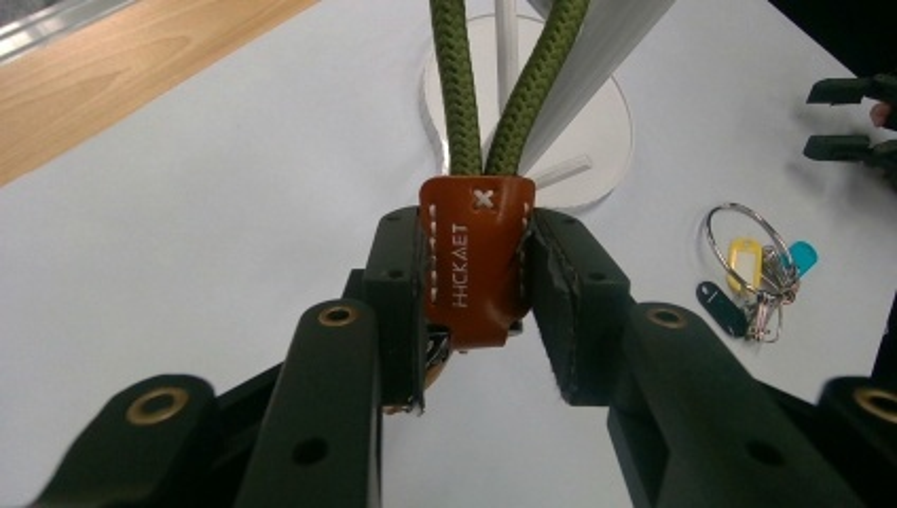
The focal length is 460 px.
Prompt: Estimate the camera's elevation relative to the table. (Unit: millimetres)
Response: 265

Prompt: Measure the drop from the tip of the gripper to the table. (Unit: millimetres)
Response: 171

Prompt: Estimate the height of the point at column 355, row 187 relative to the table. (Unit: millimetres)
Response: 0

